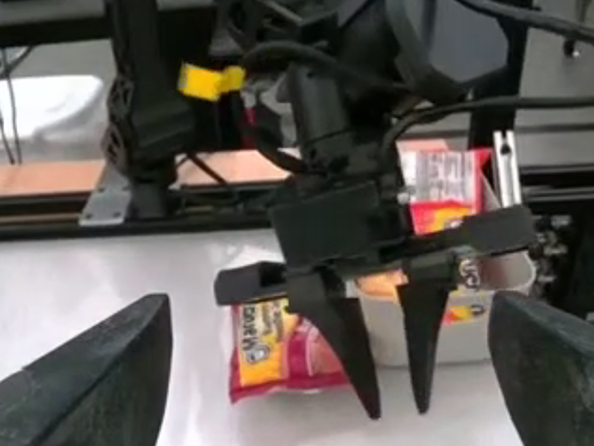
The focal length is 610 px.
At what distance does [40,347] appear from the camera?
54.7 centimetres

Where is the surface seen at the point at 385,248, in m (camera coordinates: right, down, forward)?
(0.047, 0.013, 0.325)

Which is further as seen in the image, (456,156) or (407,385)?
(456,156)

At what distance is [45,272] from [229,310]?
0.696 feet

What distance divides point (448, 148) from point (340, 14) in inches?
11.99

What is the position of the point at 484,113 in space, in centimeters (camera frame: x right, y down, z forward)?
(17.9, -10.5, 58.6)

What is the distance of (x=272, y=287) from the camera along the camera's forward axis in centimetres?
35.0

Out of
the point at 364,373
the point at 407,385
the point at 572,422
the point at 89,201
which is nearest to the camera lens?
the point at 572,422

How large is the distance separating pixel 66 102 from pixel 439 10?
4.541 feet

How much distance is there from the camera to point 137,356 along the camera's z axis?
86mm

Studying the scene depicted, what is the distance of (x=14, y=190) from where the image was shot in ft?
2.441

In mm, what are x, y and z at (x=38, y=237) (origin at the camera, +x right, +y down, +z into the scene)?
(-293, 16, 676)

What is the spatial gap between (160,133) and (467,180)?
0.308 meters

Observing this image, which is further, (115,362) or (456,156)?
(456,156)

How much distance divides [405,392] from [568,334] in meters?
0.425

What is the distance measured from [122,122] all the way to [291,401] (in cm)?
31.9

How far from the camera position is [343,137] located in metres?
0.333

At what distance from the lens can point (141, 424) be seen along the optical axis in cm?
8.9

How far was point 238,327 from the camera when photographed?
504 millimetres

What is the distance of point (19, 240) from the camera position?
67.8cm

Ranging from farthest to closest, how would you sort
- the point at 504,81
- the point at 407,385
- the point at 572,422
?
the point at 504,81, the point at 407,385, the point at 572,422

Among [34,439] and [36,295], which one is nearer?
[34,439]

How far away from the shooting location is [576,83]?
2772mm
